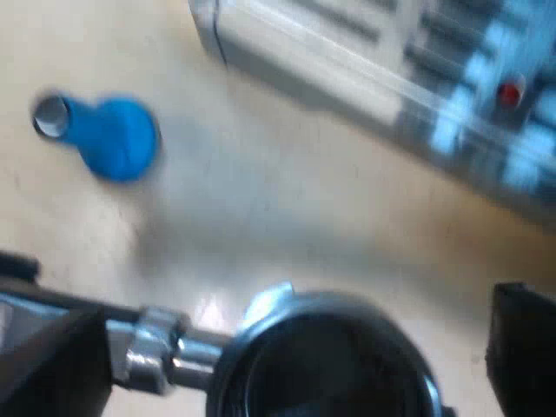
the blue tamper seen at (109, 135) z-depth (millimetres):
298
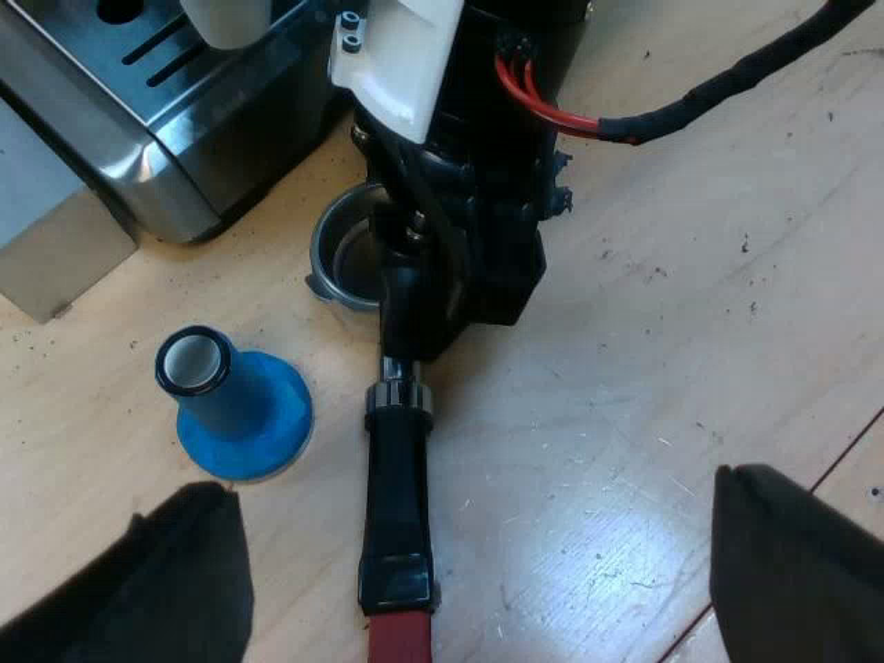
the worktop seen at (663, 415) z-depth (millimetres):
326
